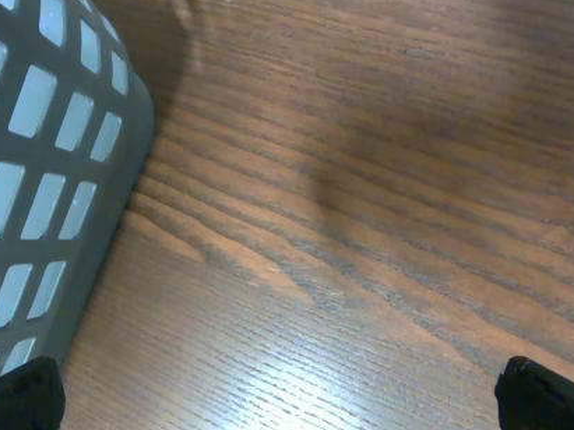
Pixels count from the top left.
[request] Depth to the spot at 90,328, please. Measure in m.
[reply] around 0.231 m
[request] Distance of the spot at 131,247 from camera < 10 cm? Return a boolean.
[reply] false
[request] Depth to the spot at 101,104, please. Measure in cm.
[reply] around 17.2 cm
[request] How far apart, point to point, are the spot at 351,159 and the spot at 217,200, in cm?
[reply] around 6.8 cm
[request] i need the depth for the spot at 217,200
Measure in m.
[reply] around 0.226 m
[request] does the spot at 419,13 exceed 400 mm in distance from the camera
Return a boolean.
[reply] false
